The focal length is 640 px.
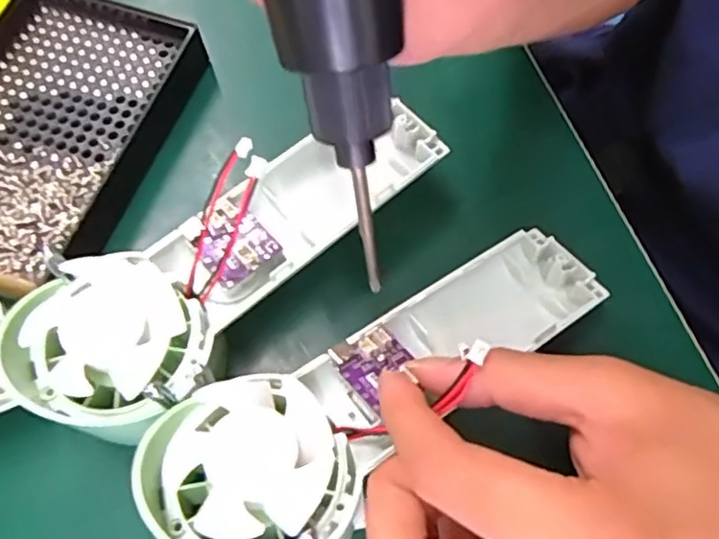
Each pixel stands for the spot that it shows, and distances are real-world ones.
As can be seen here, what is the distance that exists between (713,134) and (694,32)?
0.045 metres

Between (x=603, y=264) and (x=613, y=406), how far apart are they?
91mm

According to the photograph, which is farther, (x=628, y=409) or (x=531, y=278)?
(x=531, y=278)

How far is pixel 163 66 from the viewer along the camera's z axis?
0.953ft

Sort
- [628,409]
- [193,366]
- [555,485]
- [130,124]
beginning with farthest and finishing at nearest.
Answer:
1. [130,124]
2. [193,366]
3. [628,409]
4. [555,485]

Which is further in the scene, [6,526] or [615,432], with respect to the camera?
[6,526]

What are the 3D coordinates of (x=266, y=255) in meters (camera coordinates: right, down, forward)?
(-0.035, -0.005, 0.237)

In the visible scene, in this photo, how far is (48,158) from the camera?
270 millimetres

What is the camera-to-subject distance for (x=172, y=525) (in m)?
0.193

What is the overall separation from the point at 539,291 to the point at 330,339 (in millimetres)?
86

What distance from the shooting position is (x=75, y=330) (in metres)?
0.217

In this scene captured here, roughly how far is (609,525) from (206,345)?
0.138 m

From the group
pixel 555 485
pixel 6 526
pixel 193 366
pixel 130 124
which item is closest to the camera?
pixel 555 485

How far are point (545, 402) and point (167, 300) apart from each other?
0.134m

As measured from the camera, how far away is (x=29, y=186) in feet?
0.862

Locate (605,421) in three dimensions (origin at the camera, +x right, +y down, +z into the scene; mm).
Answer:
(69, 43, 179)

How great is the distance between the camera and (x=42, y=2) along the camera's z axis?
0.302 meters

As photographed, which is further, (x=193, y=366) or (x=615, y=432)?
(x=193, y=366)

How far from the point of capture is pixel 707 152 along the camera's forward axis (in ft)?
0.906

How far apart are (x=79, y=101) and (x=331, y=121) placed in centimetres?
17.5

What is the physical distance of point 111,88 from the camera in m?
0.285

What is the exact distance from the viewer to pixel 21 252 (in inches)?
9.89

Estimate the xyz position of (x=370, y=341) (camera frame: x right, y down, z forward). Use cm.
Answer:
(0.4, 2.5, 22.5)
